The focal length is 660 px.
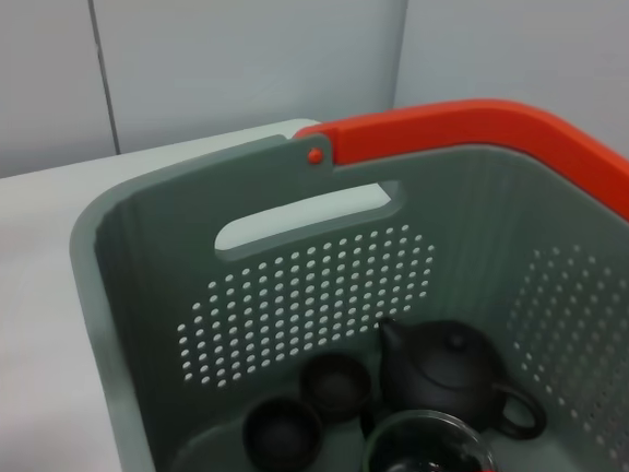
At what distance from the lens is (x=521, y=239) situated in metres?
0.405

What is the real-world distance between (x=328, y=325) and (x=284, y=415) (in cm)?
6.3

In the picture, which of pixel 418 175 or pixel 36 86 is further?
pixel 36 86

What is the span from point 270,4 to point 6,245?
0.327m

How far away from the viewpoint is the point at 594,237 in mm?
357

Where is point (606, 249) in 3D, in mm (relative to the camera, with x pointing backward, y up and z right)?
(-353, -7, 155)

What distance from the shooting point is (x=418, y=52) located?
0.726m

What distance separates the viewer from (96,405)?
1.432ft

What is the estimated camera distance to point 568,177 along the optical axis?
0.363 m

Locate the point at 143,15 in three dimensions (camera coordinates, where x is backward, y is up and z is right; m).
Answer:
(-0.600, 0.197, -0.153)

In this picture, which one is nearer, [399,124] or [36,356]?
[399,124]

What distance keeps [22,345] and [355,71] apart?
1.476 feet

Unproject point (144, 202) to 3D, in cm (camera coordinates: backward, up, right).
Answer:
(-30.2, 1.5, -7.7)

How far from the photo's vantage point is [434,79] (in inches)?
28.11

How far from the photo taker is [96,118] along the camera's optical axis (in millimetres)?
645

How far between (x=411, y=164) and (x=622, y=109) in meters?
0.229

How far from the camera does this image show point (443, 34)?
67.6cm

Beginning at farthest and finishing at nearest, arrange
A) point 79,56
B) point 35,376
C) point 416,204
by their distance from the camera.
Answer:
point 79,56
point 35,376
point 416,204

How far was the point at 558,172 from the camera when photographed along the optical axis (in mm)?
367

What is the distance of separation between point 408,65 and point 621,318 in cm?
46.2

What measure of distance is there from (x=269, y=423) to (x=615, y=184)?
0.244m

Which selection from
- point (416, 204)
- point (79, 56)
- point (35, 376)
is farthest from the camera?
point (79, 56)

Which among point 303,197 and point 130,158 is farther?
point 130,158
